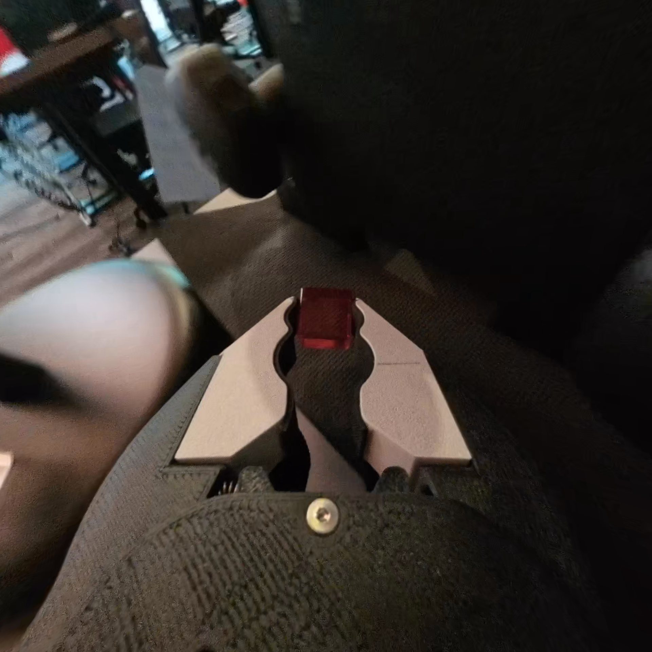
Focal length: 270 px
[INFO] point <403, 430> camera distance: 70 mm.
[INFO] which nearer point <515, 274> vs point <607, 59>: Point <607, 59>.
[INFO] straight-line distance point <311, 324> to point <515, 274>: 93 mm.
